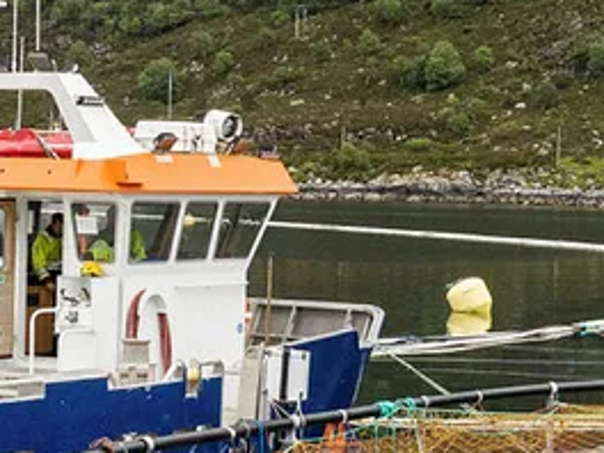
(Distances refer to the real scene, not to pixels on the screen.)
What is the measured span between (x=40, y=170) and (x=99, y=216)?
95cm

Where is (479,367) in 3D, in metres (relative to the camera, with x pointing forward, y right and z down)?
(36.62, 3.26, 2.60)

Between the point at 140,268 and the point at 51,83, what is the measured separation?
76.5 inches

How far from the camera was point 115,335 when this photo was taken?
18.6 m

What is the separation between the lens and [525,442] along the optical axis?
19221 millimetres

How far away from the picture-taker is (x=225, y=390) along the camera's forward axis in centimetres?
1917

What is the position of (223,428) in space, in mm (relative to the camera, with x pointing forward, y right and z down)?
(16966, -651, 1701)

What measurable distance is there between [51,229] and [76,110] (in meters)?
1.44

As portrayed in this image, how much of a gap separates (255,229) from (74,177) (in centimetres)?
275

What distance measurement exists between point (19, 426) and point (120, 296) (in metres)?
2.66

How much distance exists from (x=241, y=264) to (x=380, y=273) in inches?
1583

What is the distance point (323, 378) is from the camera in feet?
70.1

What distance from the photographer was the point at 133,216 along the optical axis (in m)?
18.7

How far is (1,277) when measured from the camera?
19020 mm

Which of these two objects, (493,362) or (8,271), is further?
(493,362)

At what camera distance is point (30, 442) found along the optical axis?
16.3m

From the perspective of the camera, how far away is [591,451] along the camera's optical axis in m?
19.4

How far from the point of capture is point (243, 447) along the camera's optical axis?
17961 mm

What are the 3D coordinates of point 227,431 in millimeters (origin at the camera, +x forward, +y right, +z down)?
(16597, -600, 1684)
